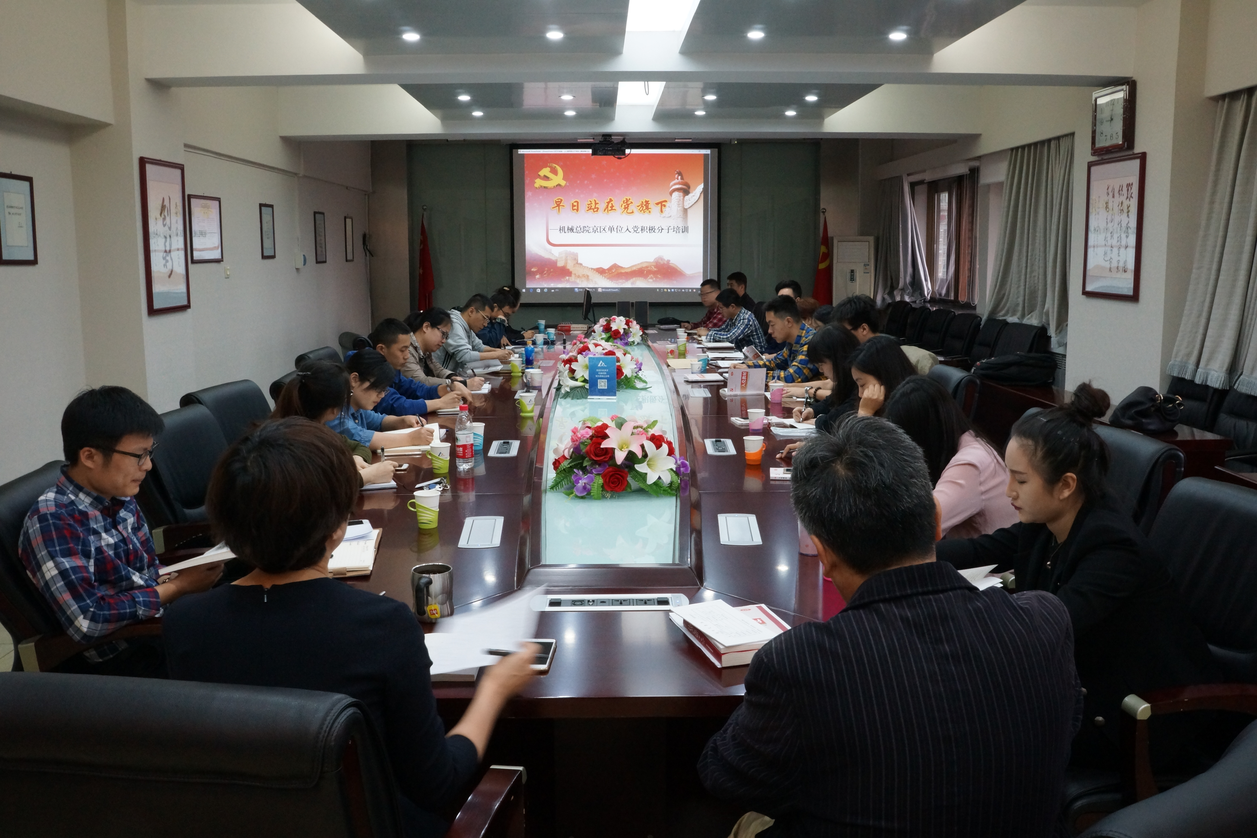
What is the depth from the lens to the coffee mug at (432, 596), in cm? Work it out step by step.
Edge pixels: (432, 563), (432, 621)
Physical span parallel to the image plane ≈ 12.3 cm
Span in pixels = 621 − 563 = 58 px
Focal length ≈ 1050 px
Distance = focal length × physical span ÷ span in pixels = 1050 × 12.3 ÷ 58 = 222.7 cm
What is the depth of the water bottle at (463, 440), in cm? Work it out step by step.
Edge pixels: (463, 403), (465, 476)
Physical span parallel to the image plane ≈ 25.8 cm
Span in pixels = √((465 − 463)² + (476 − 403)²) = 73 px
Distance = focal length × physical span ÷ span in pixels = 1050 × 25.8 ÷ 73 = 371.1 cm
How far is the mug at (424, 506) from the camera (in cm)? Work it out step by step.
Edge pixels: (424, 488), (424, 529)
Physical span parallel to the image plane ≈ 11.5 cm
Span in pixels = 529 − 488 = 41 px
Distance = focal length × physical span ÷ span in pixels = 1050 × 11.5 ÷ 41 = 294.5 cm
